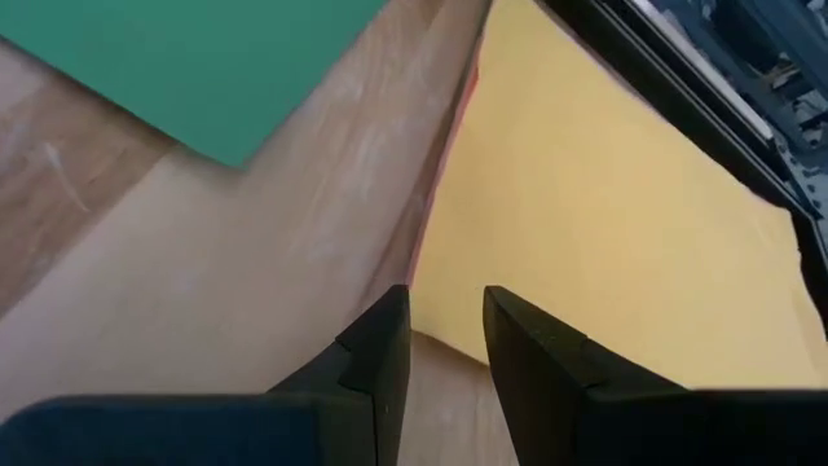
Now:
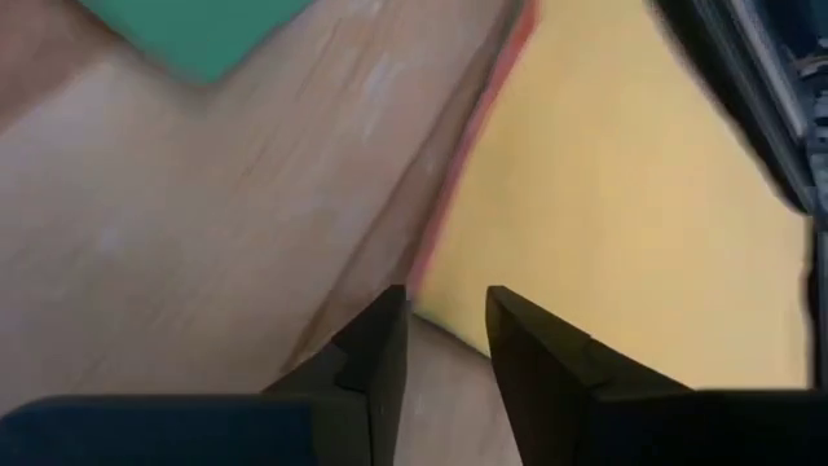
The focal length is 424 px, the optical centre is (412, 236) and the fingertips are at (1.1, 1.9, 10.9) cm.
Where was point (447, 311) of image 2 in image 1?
[442, 326]
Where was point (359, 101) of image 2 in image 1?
[355, 164]
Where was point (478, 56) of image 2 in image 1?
[446, 113]
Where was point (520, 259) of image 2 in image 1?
[502, 274]
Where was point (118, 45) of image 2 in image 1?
[174, 148]
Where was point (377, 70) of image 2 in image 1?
[366, 138]
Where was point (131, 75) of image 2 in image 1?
[184, 169]
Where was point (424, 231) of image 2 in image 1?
[413, 253]
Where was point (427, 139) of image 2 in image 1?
[414, 188]
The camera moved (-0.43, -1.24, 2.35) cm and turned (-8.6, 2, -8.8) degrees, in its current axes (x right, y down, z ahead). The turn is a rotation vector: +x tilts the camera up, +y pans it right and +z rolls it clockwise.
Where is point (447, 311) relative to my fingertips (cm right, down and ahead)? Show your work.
In image 1: (442, 326)
Lens distortion: small
With the camera's turn undone = (442, 326) rotated by (8.6, -2, 8.8) degrees = (418, 264)
Disparity in y = 264 - 311 = -47 px
Pixels from centre = 264 - 236 = 28 px
Depth = (focal length * move down - pixels from centre * move ahead) / disparity = (424 * (-1.24) - 28 * 2.35) / (-47) = (-525.76 - 65.8) / (-47) = -591.56 / (-47) = 12.6 cm
Right of the camera = (x - centre x) * depth / focal length = (447 - 412) * 12.6 / 424 = 1.0 cm
Down from the camera = (y - centre y) * depth / focal length = (311 - 236) * 12.6 / 424 = 2.2 cm
Offset = (right, down, depth) - fingertips = (1.0, 2.2, 12.6) - (1.1, 1.9, 10.9) = (-0.1, 0.3, 1.7) cm
Between the fingers? maybe
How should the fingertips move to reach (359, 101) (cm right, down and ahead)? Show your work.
In image 1: (355, 164)
Lens distortion: small
With the camera's turn undone = (355, 164) rotated by (8.6, -2, 8.8) degrees = (355, 86)
Disparity in y = 86 - 101 = -15 px
Pixels from centre = 86 - 236 = -150 px
Depth = (focal length * move down - pixels from centre * move ahead) / disparity = (424 * (-1.24) - (-150) * 2.35) / (-15) = (-525.76 - (-352.5)) / (-15) = -173.26 / (-15) = 11.6 cm
Right of the camera = (x - centre x) * depth / focal length = (359 - 412) * 11.6 / 424 = -1.4 cm
Down from the camera = (y - centre y) * depth / focal length = (101 - 236) * 11.6 / 424 = -3.7 cm
Offset = (right, down, depth) - fingertips = (-1.4, -3.7, 11.6) - (1.1, 1.9, 10.9) = (-2.5, -5.6, 0.7) cm
Between the fingers? no
